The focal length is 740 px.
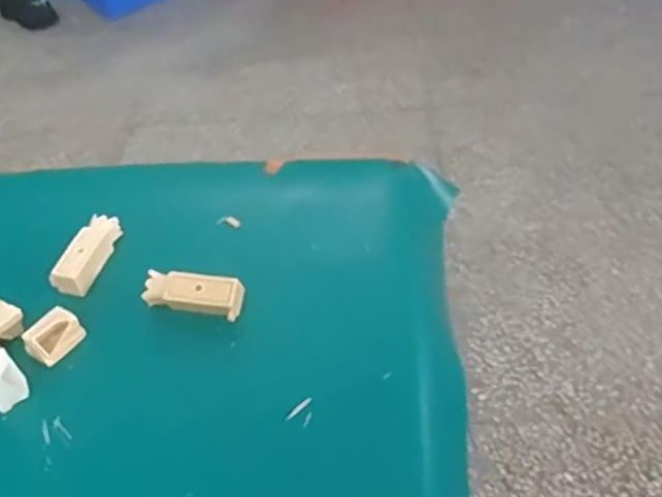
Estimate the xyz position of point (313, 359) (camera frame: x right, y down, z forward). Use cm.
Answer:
(-1.1, 6.8, 45.0)

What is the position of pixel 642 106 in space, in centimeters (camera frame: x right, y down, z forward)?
(70.8, -31.9, 177.5)

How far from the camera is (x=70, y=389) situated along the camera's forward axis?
443 millimetres

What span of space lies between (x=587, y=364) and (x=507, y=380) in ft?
0.467

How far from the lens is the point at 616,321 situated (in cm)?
137.0

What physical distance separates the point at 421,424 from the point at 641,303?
1.105 meters

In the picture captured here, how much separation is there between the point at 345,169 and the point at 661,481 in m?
0.868

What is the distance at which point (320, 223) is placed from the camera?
0.543 meters

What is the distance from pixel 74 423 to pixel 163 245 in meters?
0.147

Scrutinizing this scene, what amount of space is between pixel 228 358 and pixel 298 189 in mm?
160

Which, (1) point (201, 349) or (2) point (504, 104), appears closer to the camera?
(1) point (201, 349)

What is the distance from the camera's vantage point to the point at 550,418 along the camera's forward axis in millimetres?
1241

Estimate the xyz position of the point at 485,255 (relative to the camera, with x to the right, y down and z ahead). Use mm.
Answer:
(307, 16, 1515)

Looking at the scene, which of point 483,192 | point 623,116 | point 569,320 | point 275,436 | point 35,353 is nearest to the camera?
point 275,436

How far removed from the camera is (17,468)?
0.410 meters

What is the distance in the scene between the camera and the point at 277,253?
52.4 centimetres

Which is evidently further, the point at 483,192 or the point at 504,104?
the point at 504,104

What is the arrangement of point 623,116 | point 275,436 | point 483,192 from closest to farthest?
1. point 275,436
2. point 483,192
3. point 623,116

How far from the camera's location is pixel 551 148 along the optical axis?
1.755 meters

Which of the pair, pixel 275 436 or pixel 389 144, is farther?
pixel 389 144

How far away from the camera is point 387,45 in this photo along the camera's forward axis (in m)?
2.041

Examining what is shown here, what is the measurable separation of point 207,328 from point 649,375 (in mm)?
1041

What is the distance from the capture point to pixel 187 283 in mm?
468
